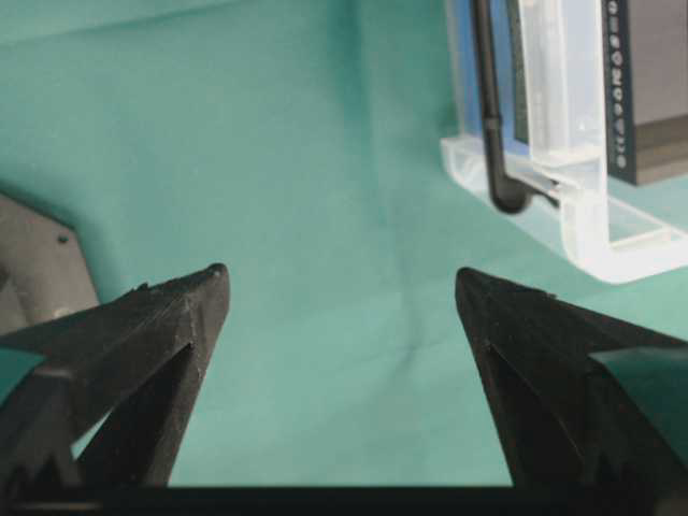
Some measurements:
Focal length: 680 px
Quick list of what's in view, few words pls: two dark gripper fingers, green surface, clear plastic holder, grey metal part
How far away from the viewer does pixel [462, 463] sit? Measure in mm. 518
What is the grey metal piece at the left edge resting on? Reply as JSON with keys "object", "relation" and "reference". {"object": "grey metal piece", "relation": "on", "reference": "green surface"}
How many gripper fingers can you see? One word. Two
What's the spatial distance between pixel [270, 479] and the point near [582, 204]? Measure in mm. 306
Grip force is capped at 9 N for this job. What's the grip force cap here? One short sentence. The grip force cap is 9 N.
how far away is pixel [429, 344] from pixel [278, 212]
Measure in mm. 146
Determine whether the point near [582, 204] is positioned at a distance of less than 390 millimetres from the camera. Yep
